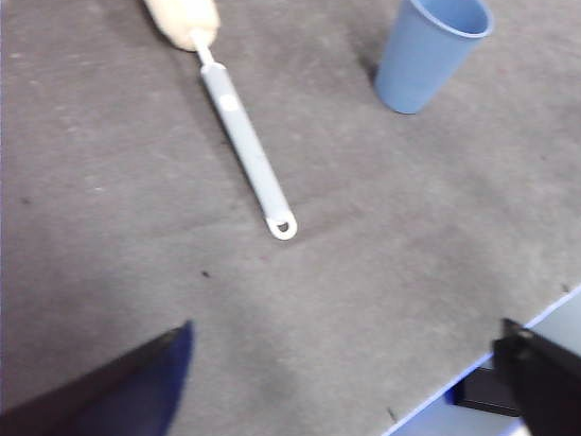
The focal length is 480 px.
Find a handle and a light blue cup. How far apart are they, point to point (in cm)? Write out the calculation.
Handle: at (281, 222), depth: about 36.5 cm
Light blue cup: at (418, 63), depth: about 43.9 cm
Difference in the image plane: about 18.6 cm
Depth difference = 43.9 - 36.5 = 7.4 cm
Total distance = sqrt(difference in the image plane^2 + depth difference^2) = sqrt(18.6^2 + 7.4^2) = 20.0 cm
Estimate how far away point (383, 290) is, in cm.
37.6
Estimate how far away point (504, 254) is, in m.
0.442
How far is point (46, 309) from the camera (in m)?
0.287
